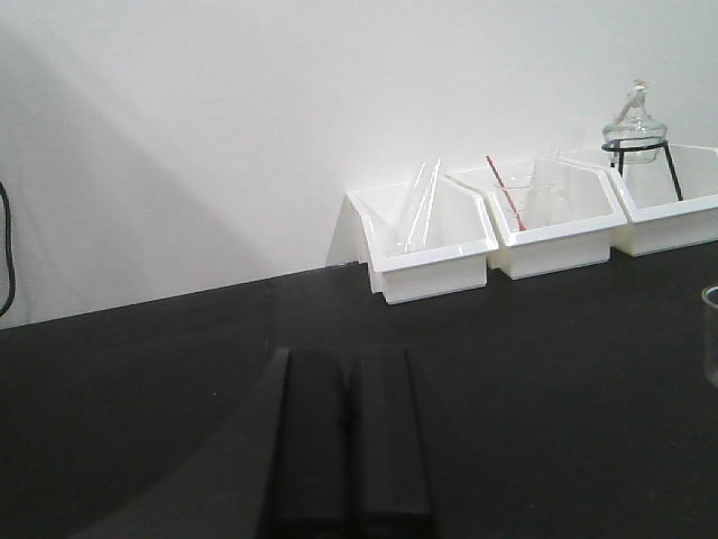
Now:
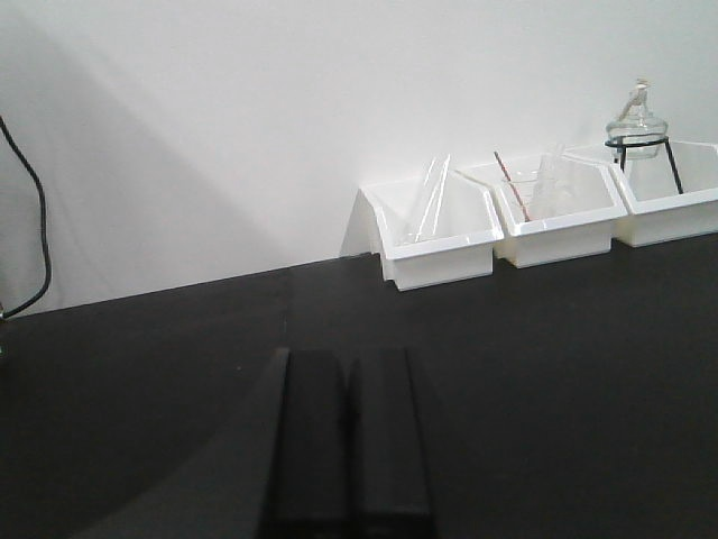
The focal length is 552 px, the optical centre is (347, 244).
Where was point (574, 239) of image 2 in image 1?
[572, 249]
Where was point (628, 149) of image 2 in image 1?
[626, 153]
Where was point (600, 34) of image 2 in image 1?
[595, 33]
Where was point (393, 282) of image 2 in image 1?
[381, 295]
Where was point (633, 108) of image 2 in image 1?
[631, 110]
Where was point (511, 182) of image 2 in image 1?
[504, 188]
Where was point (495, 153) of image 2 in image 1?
[487, 157]
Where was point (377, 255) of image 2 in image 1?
[365, 265]
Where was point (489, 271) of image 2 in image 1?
[483, 283]
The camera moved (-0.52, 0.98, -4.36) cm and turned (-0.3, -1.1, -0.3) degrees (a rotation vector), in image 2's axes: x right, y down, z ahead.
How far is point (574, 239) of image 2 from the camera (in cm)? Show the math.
Match in image 1: (572, 249)
Lens distortion: small
Corrected for the turn = (572, 249) rotated by (0.3, 1.1, 0.3) degrees = (584, 247)
Parallax in x = 584 − 574 = 10 px
Pixels from centre = 584 − 347 = 237 px
Depth = (focal length × move right − pixels from centre × move ahead) / parallax = (552 × (-0.52) − 237 × (-4.36)) / 10 = (-287.04 − (-1033.32)) / 10 = 746.28 / 10 = 74.6 cm
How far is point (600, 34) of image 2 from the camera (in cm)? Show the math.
Match in image 1: (595, 33)
Lens distortion: small
Corrected for the turn = (595, 33) rotated by (0.3, 1.1, 0.3) degrees = (609, 29)
Parallax in x = 609 − 600 = 9 px, too small to triangulate
Depth by eye ≈ 88.6 cm
